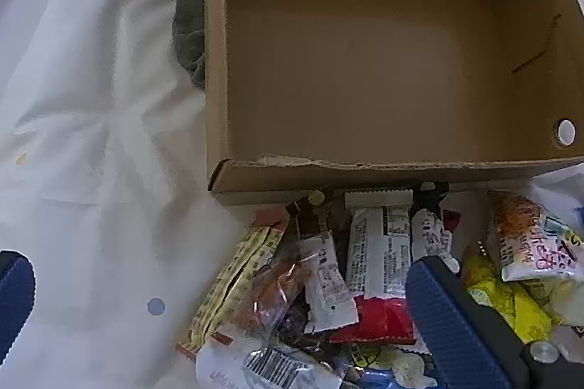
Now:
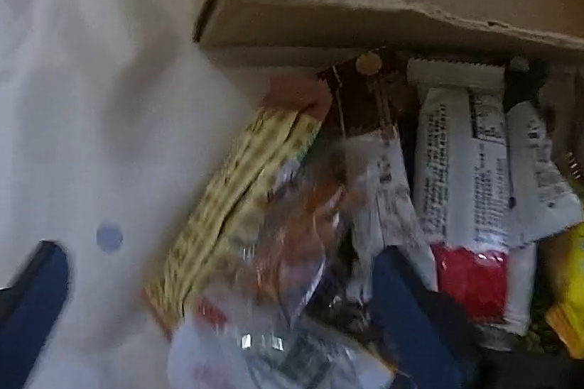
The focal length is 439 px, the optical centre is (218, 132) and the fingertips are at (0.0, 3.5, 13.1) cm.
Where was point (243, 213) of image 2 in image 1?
[238, 282]
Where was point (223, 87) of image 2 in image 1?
[227, 218]
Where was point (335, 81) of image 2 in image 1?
[296, 210]
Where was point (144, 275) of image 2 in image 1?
[178, 332]
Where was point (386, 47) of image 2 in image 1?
[328, 187]
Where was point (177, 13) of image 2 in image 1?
[198, 172]
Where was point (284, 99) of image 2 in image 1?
[263, 222]
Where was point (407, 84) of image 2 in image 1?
[345, 208]
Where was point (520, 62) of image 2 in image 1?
[428, 185]
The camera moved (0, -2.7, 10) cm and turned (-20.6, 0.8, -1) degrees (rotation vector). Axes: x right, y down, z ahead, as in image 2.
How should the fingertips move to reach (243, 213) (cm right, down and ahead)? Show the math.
Same point in image 1: (238, 282)
Lens distortion: too large to triangulate
Depth ~ 12.9 cm
Right of the camera = (x - centre x) * depth / focal length = (243 - 218) * 12.9 / 439 = 0.7 cm
Down from the camera = (y - centre y) * depth / focal length = (213 - 132) * 12.9 / 439 = 2.4 cm
Offset = (right, down, depth) - fingertips = (0.7, 2.4, 12.9) - (0.0, 3.5, 13.1) = (0.7, -1.1, -0.2) cm
Would closing now pinch that exact spot? maybe
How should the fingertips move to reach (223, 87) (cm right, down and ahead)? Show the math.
Same point in image 1: (227, 218)
Lens distortion: small
Without the rotation = (227, 218) rotated by (20.6, -0.8, 1) degrees = (221, 59)
Parallax in y = 59 - 87 = -28 px
Pixels from centre = 59 - 132 = -73 px
Depth = (focal length * move down - pixels from centre * move ahead) / parallax = (439 * (-2.7) - (-73) * 10) / (-28) = (-1185.3 - (-730)) / (-28) = -455.3 / (-28) = 16.3 cm
Right of the camera = (x - centre x) * depth / focal length = (223 - 218) * 16.3 / 439 = 0.2 cm
Down from the camera = (y - centre y) * depth / focal length = (87 - 132) * 16.3 / 439 = -1.7 cm
Offset = (right, down, depth) - fingertips = (0.2, -1.7, 16.3) - (0.0, 3.5, 13.1) = (0.2, -5.2, 3.2) cm
Would closing now pinch that exact spot? no
